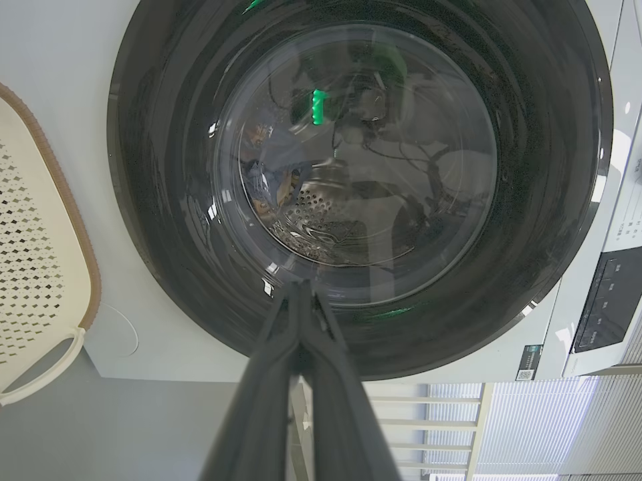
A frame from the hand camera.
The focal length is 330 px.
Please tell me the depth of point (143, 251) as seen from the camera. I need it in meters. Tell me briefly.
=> Maybe 0.351 meters.
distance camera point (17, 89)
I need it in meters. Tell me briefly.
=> Close to 0.320 meters.
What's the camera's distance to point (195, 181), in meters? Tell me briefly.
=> Somewhere near 0.331 meters.
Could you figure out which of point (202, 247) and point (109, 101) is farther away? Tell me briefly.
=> I'd go with point (202, 247).
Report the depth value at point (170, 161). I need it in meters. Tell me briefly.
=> Somewhere near 0.312 meters.
